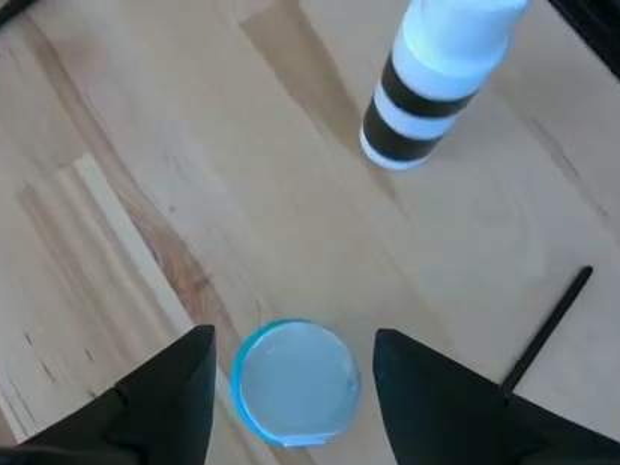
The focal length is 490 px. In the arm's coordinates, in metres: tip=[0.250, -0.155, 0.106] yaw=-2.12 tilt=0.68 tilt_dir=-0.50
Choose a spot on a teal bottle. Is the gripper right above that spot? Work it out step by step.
Teal bottle: at (294, 381)
Where the gripper would land: (297, 364)
Gap right in the image ~ 0.000 m
Gap up in the image ~ -0.004 m
Image right, in the arm's axes = (cos(yaw), sin(yaw)) = (cos(-2.12), sin(-2.12)) = (-0.522, -0.853)
Image up, in the arm's axes = (-sin(yaw), cos(yaw)) = (0.853, -0.522)
Move = gap right * image right + gap up * image up = 0.000 * (-0.522, -0.853) + (-0.004) * (0.853, -0.522) = (-0.003, 0.002) m
Goal = tip + move = (0.250, -0.155) + (-0.003, 0.002) = (0.247, -0.153) m
Distance to move = sqrt((-0.003)**2 + 0.002**2) = 0.004 m
Lined up (within 0.02 m)? 0.004 < 0.02, so yes
